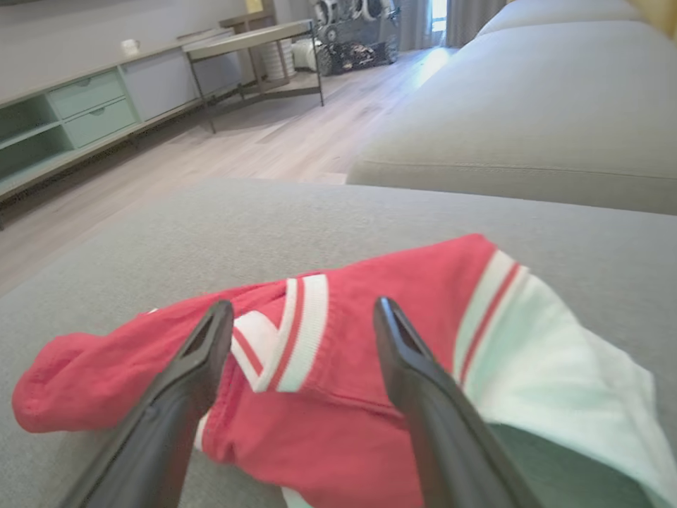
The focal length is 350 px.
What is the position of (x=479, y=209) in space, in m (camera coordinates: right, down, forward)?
(0.132, -0.041, 0.347)

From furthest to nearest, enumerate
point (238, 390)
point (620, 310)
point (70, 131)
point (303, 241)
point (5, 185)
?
point (70, 131), point (5, 185), point (303, 241), point (620, 310), point (238, 390)

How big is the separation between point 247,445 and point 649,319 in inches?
9.07

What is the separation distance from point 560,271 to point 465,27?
3.689m

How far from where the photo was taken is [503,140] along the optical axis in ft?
1.744

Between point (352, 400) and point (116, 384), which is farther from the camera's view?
point (116, 384)

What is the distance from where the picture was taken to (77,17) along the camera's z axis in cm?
196.7

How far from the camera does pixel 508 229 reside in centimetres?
30.8

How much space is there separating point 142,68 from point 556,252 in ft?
8.199

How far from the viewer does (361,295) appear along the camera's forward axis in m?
0.157

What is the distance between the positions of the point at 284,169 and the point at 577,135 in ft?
3.883

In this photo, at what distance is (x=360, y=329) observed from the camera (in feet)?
0.481

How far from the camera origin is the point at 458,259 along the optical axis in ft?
0.583

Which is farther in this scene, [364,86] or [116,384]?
[364,86]

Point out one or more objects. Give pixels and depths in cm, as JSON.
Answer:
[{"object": "sideboard", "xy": [57, 119], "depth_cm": 165.7}]

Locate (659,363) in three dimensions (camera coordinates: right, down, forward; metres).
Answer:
(0.164, 0.056, 0.185)

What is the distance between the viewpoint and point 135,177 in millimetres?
1780

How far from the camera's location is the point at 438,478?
6.3 centimetres
